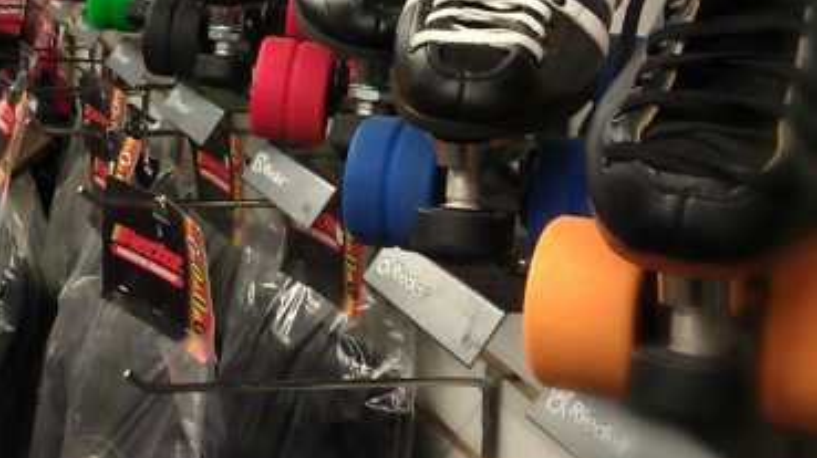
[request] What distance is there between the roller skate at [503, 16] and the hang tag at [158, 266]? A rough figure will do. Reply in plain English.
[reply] The 3D distance between the roller skate at [503, 16] and the hang tag at [158, 266] comes to 471mm.
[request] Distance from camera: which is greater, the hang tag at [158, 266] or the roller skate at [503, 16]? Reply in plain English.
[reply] In this photo, of the hang tag at [158, 266] and the roller skate at [503, 16], the more distant one is the hang tag.
